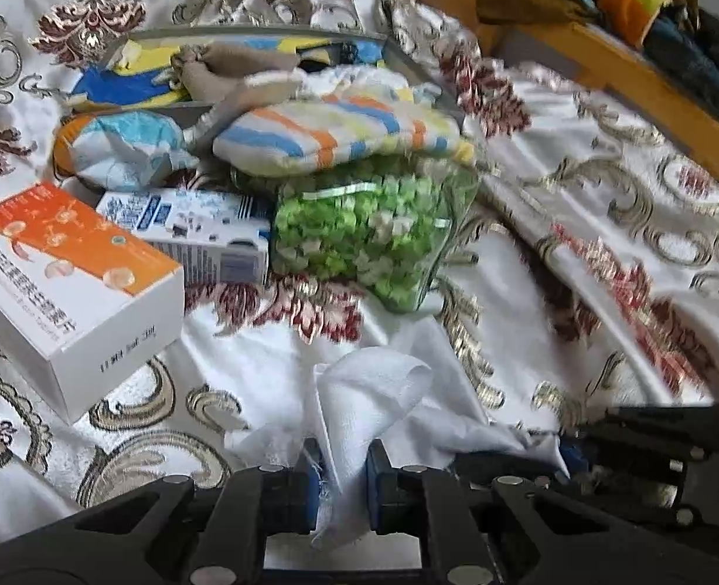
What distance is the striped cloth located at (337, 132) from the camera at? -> Roughly 9.3 inches from the viewpoint.
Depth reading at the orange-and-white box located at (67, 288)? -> That's 6.1 inches.
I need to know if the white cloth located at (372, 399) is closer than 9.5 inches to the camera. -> yes
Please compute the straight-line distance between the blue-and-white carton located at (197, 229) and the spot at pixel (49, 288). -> The distance is about 4.0 inches.
